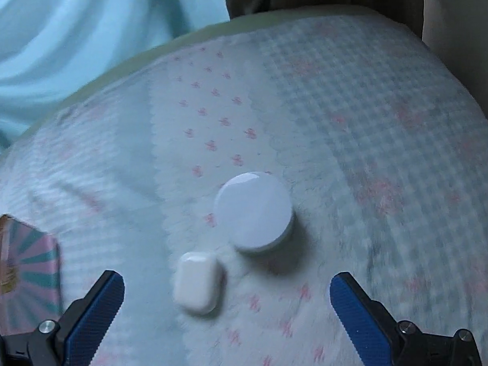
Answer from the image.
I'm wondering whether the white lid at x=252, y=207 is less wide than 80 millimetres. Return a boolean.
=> true
